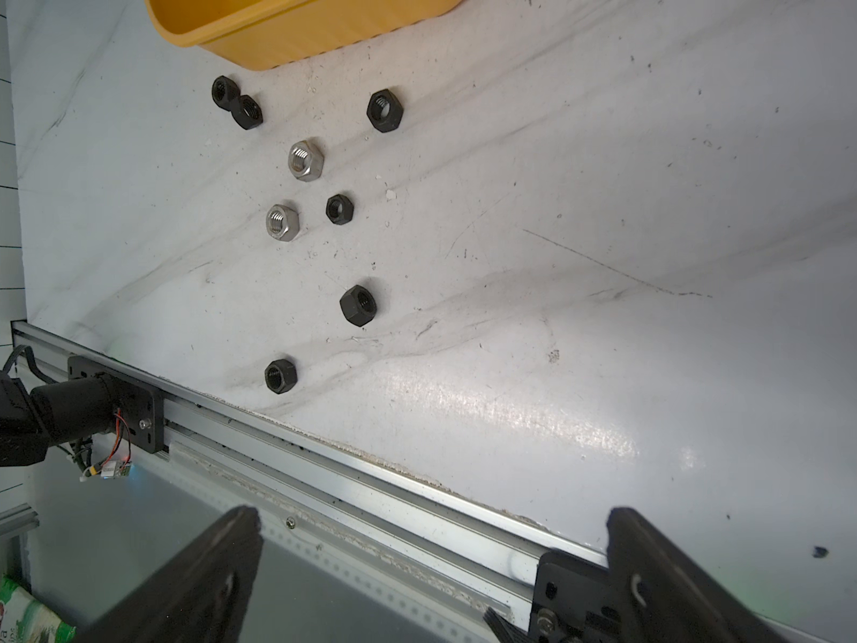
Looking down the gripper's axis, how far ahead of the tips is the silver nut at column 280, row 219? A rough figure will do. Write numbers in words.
Two hundred twenty-nine millimetres.
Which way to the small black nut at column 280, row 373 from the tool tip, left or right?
Left.
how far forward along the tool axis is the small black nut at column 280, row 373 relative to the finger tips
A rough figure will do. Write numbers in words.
One hundred eighty-one millimetres.
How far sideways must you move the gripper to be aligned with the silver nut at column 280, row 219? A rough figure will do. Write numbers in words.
Left one hundred twenty-five millimetres.
